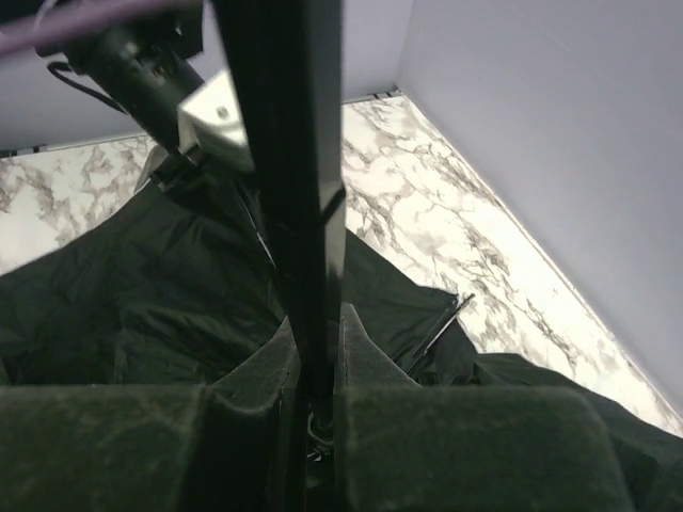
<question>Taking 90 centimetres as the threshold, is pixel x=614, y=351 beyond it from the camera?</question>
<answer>No.</answer>
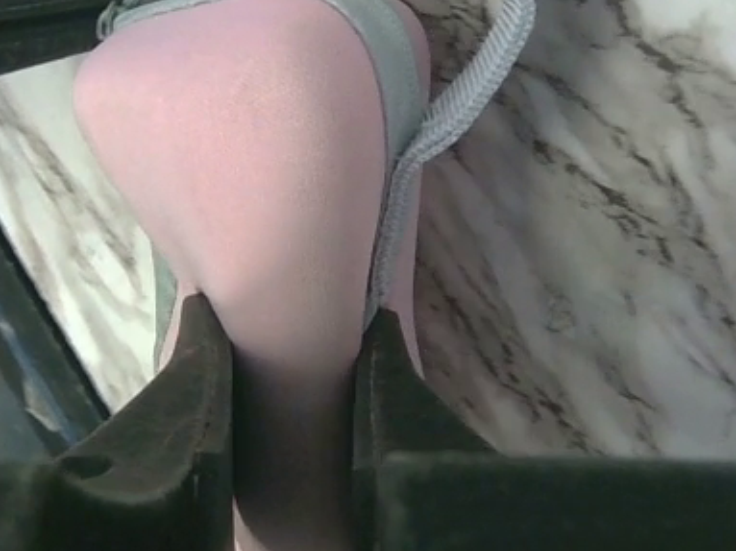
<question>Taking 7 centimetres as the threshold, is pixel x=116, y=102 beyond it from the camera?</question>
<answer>Yes.</answer>
